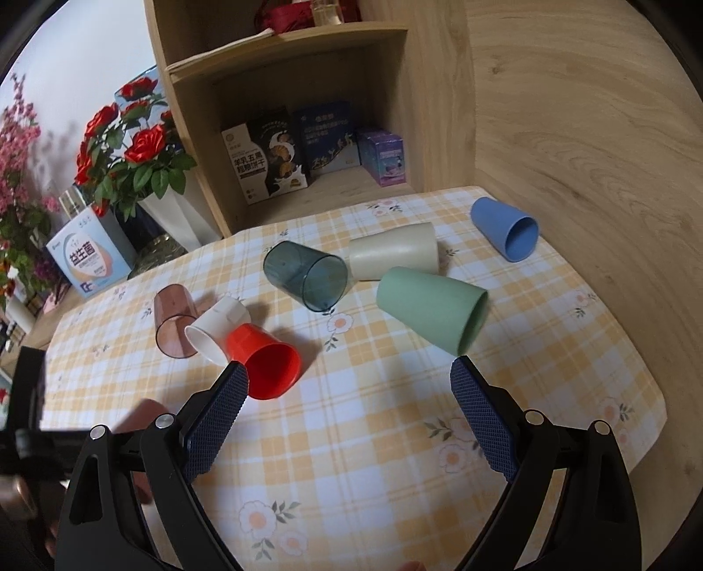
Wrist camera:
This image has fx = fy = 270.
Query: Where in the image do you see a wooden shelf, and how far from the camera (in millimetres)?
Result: x=274, y=82, 571 millimeters
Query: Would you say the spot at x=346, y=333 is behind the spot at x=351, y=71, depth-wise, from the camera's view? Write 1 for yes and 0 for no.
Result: 0
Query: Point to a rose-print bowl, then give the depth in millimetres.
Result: can't see any rose-print bowl
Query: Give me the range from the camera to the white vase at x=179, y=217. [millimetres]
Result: 463
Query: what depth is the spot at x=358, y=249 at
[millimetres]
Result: 325
